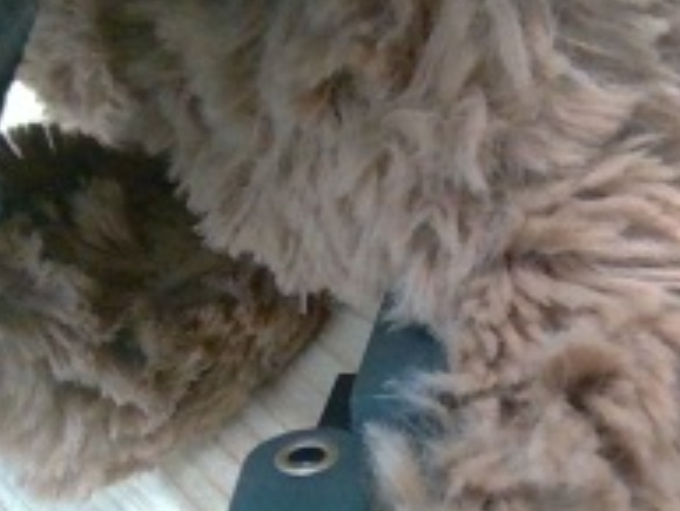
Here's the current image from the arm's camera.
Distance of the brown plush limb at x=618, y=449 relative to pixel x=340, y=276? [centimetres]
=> around 3.7 centimetres
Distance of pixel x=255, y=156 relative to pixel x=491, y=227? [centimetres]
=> around 3.0 centimetres
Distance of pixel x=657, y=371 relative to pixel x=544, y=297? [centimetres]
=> around 1.2 centimetres
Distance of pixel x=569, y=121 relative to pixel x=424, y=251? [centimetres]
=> around 1.9 centimetres
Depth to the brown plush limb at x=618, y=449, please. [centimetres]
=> around 6.3 centimetres
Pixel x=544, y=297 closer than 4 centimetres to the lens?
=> no
